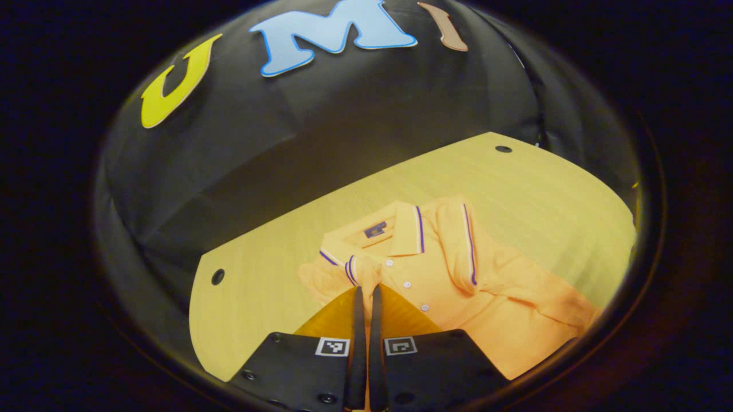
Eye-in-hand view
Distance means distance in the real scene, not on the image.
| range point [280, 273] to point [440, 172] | 43 centimetres |
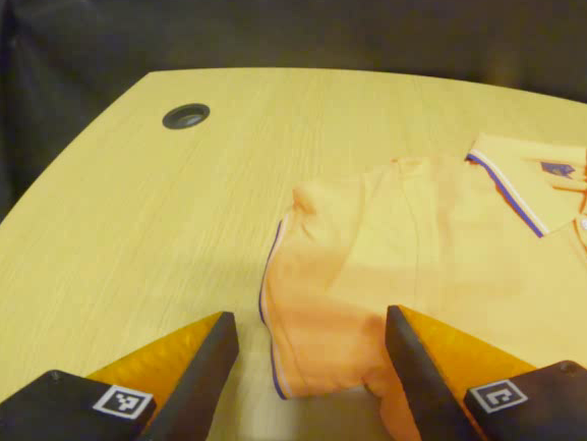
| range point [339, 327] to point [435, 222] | 11 centimetres |
